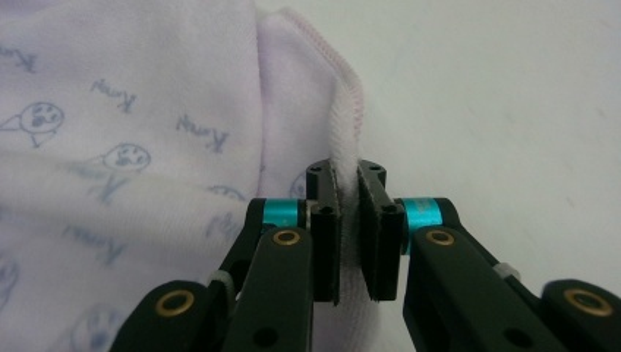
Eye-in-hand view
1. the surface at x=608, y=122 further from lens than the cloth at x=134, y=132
yes
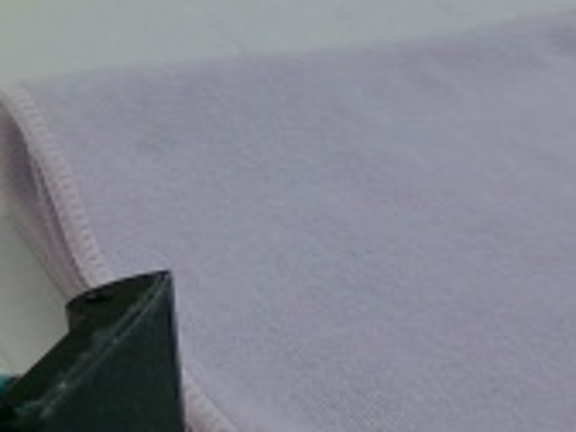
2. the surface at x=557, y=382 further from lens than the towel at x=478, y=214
no
